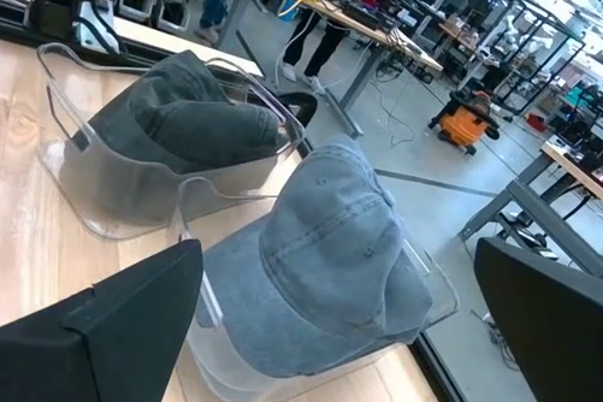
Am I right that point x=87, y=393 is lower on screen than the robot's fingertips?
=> Yes
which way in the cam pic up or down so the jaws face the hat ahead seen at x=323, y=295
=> Down
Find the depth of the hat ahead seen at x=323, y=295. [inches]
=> 11.7 inches
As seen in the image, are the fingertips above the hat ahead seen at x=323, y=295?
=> Yes
